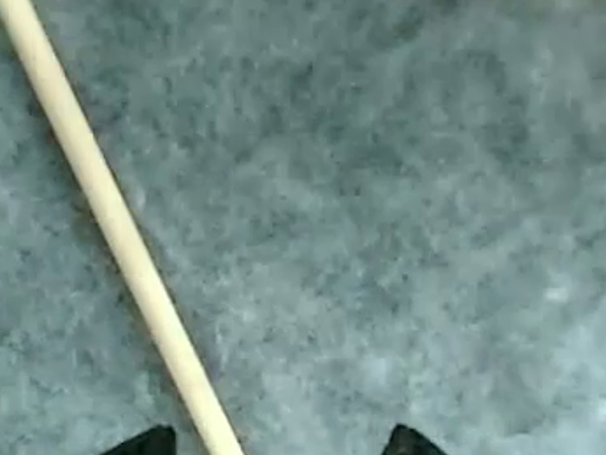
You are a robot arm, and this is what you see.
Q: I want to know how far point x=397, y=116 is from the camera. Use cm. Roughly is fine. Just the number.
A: 14
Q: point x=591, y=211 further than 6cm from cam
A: Yes
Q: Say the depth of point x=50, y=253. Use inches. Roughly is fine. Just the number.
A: 5
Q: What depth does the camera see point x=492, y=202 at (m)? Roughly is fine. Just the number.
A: 0.15
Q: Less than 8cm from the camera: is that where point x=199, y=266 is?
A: No
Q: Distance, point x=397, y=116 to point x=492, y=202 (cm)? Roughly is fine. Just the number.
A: 2
